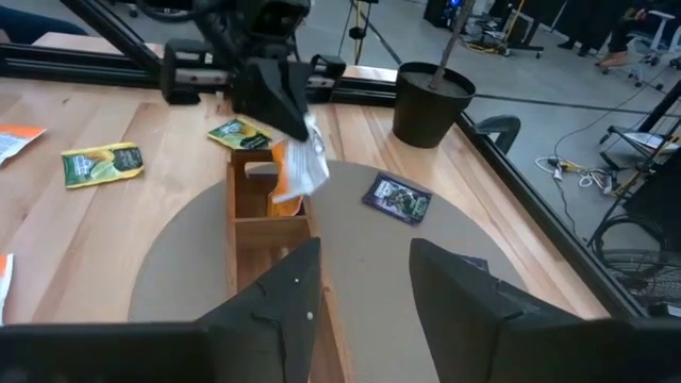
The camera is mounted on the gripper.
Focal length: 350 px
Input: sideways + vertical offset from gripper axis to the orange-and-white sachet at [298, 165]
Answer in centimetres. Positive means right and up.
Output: (-4.5, -2.6)
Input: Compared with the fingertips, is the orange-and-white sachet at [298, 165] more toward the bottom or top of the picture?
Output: top
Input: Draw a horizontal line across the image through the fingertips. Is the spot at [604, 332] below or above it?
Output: below
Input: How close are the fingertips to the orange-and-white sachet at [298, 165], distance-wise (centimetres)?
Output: 19.7
